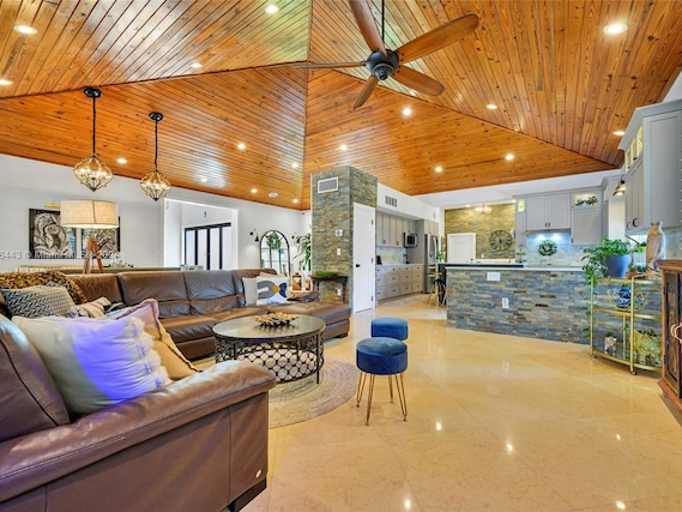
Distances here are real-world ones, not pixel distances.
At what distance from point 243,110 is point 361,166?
2.84 meters

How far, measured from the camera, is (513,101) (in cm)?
396

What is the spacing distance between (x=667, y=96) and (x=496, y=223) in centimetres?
645

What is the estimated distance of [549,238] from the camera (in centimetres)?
728

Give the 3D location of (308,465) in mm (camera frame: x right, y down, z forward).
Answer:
(-172, 1129, 1774)

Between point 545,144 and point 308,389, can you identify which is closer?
point 308,389

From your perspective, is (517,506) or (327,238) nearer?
(517,506)

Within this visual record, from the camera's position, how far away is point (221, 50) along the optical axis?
11.2ft

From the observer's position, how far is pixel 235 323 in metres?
2.97

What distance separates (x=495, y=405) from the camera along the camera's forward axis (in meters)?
2.41

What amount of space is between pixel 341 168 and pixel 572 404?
504cm

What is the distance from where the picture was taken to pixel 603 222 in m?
6.51

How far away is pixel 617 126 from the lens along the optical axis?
4153 mm

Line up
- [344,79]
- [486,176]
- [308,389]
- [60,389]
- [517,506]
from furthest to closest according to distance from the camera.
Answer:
[486,176] → [344,79] → [308,389] → [517,506] → [60,389]

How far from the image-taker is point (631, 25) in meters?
2.32

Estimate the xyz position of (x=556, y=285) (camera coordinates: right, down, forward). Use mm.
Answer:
(2751, 380, 4103)

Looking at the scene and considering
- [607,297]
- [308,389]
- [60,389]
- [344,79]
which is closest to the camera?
[60,389]

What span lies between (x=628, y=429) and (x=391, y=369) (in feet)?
5.12

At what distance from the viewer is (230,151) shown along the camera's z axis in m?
6.25

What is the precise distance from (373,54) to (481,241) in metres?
8.26

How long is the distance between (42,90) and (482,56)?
486cm

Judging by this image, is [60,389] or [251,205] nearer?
[60,389]

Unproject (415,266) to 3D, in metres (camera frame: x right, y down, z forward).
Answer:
(2.10, 0.30, 9.17)
